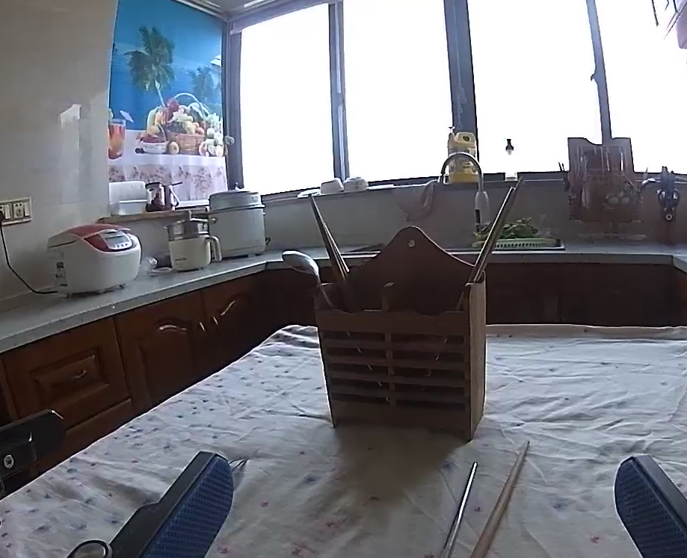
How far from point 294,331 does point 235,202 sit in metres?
1.38

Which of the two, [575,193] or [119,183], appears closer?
[575,193]

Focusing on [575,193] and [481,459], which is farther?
[575,193]

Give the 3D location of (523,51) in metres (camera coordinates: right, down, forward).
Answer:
(0.811, -1.117, 1.902)

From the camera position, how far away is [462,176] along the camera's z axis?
189.4cm

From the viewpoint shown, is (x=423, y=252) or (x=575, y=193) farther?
(x=575, y=193)

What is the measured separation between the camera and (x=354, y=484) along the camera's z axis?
1.084 feet

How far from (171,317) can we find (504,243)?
1088 mm

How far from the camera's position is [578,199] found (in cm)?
156.4

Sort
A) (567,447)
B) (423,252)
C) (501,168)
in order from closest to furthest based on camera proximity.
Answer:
(567,447) < (423,252) < (501,168)

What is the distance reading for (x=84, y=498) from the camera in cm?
32.0

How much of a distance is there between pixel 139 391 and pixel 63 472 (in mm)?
887

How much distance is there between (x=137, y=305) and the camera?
47.72 inches

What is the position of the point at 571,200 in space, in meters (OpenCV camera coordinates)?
(0.850, -0.315, 1.580)

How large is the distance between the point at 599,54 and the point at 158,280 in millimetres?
2089

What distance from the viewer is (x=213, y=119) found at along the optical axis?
2463 millimetres

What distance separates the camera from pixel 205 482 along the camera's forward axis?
0.10 m

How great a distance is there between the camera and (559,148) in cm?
188.2

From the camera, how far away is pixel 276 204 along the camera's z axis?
94.00 inches

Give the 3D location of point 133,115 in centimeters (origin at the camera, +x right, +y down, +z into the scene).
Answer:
(-101.4, -77.9, 192.8)

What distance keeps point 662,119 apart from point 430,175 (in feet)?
3.81

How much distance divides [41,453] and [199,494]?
11.1cm

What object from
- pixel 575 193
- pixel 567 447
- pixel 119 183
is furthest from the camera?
pixel 119 183
